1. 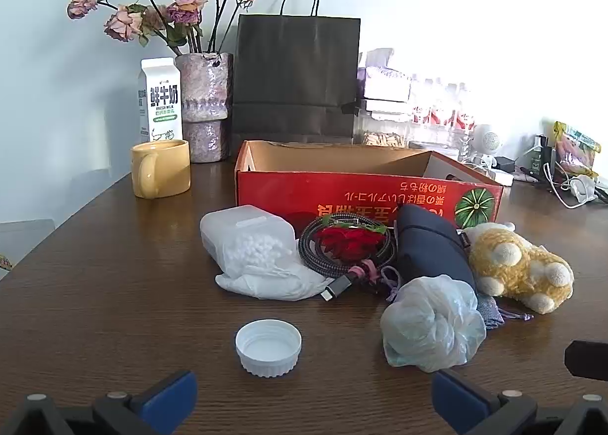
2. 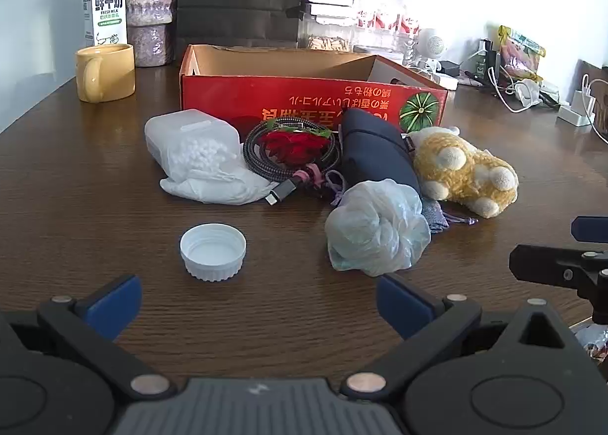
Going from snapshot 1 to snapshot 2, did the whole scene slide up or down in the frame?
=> Up.
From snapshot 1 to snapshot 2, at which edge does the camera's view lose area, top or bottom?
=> Top.
